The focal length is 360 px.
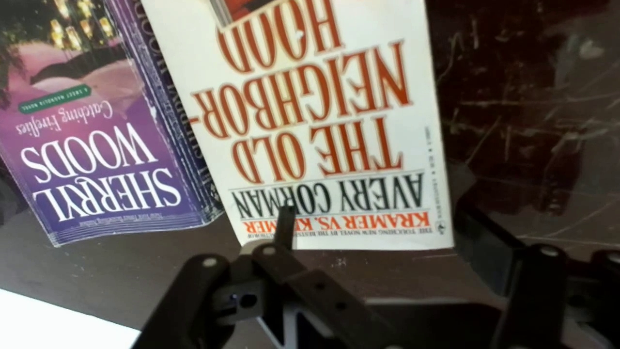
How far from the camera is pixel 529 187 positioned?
145 millimetres

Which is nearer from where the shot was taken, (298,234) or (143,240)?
(298,234)

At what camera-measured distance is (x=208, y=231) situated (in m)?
0.223

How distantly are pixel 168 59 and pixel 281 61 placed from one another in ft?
0.166

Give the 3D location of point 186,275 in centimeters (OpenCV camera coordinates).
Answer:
(-3.8, 2.9, 10.6)

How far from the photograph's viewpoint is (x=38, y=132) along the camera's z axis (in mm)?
179

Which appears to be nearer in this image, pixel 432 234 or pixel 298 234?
pixel 432 234

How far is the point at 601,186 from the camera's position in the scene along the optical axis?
0.446 ft

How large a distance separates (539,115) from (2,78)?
9.34 inches

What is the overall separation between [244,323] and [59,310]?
0.219 m

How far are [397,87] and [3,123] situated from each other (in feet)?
0.648

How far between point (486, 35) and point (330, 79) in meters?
0.057

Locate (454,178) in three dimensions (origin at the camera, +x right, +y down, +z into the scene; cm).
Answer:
(6.2, 0.1, 15.4)

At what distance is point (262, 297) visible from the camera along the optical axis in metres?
0.114

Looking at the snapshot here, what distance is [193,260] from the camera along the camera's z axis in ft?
0.364

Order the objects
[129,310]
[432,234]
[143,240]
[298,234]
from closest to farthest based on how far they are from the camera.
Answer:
[432,234] → [298,234] → [143,240] → [129,310]

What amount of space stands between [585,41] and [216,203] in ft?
0.520

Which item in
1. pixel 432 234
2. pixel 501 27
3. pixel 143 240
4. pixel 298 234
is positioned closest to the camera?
pixel 501 27

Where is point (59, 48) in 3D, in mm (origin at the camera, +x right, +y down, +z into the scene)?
(-111, -56, 156)

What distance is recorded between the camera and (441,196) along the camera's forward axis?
13.6 cm

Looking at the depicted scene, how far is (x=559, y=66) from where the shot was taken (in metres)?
0.123

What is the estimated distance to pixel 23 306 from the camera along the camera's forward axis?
1.202ft

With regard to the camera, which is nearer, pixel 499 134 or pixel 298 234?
pixel 499 134
